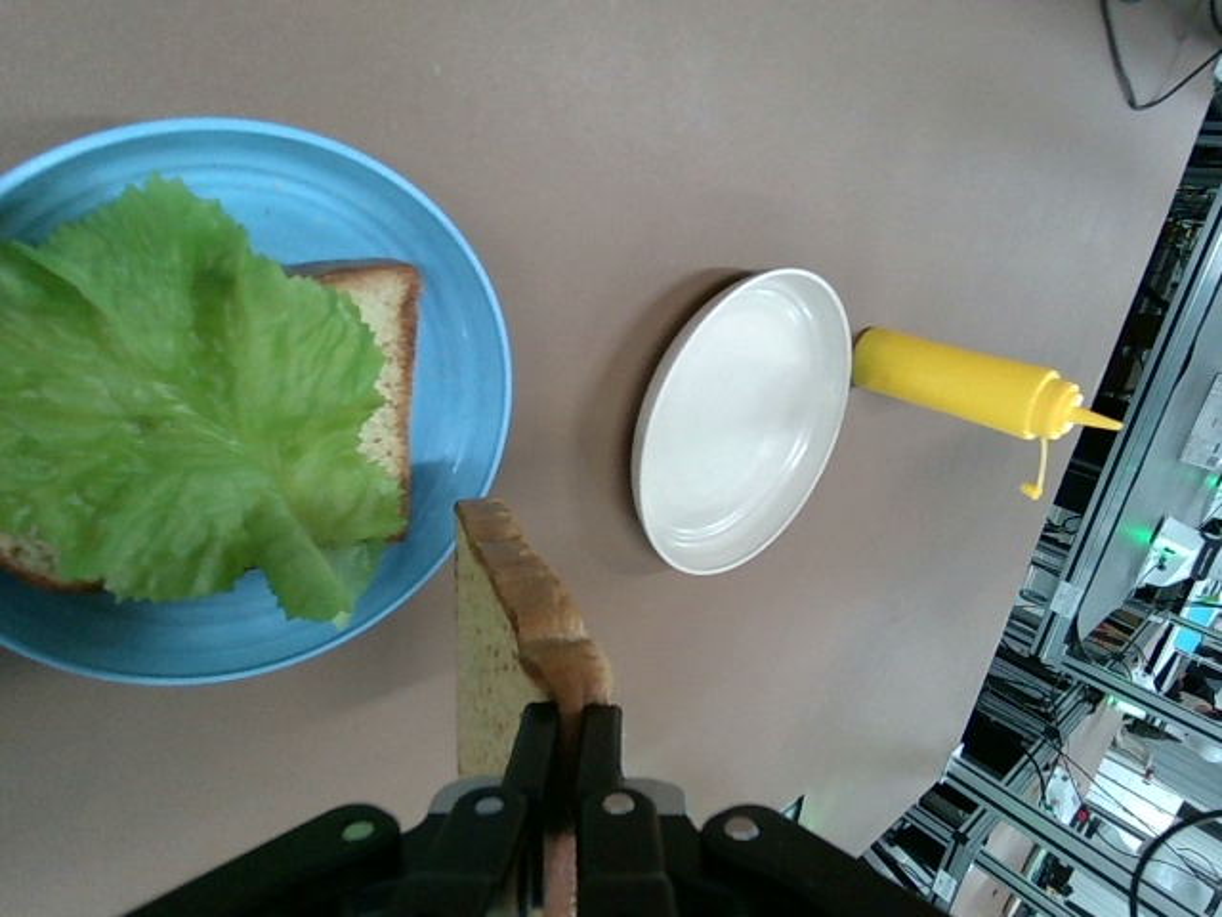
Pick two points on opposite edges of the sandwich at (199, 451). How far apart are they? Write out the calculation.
Actual span ≈ 12.1 cm
Edge pixels: (191, 597), (214, 203)
Span in the image = √((214 − 191)² + (597 − 203)²) = 395 px
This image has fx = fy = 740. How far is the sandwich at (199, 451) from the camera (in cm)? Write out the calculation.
Distance from the camera = focal length × actual span / span in the image = 740 × 12.1 / 395 = 22.7 cm
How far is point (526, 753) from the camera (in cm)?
13.8
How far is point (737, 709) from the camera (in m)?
0.65
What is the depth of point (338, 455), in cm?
26.8
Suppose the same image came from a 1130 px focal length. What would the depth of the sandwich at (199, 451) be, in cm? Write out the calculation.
Distance from the camera = focal length × actual span / span in the image = 1130 × 12.1 / 395 = 34.6 cm
